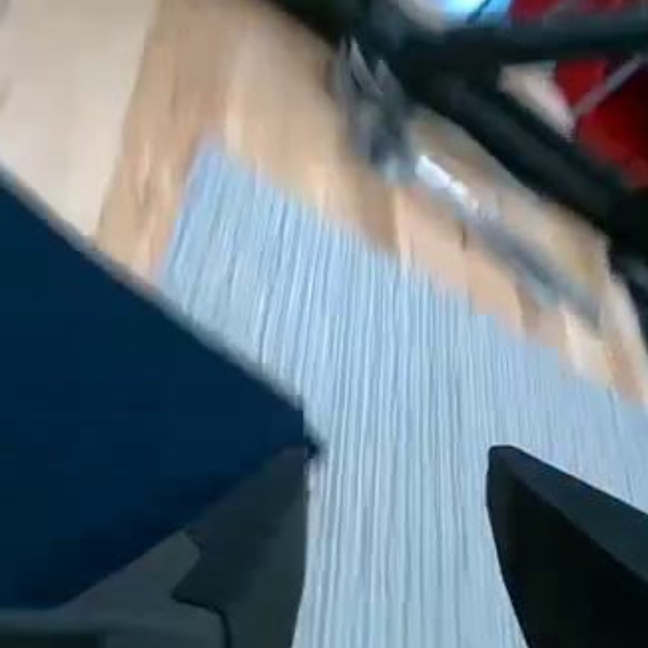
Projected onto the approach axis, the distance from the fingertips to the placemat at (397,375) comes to one hundred fifty millimetres.
